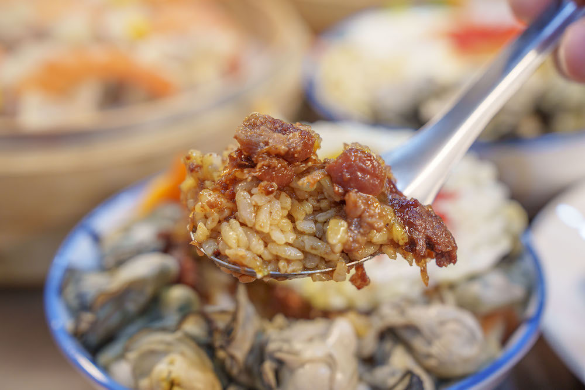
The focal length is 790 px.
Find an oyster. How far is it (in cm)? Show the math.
Location: (437, 336)
Endpoints: (375, 311), (492, 357)
Size in pixels = sqrt((492 - 375)^2 + (357 - 311)^2) = 126 px
Real size ≈ 3.5 cm
Distance from the camera = focal length * real size / size in pixels = 790 * 3.5 / 126 = 21.9 cm
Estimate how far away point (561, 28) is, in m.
0.249
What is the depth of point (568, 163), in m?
0.313
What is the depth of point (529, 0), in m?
0.270
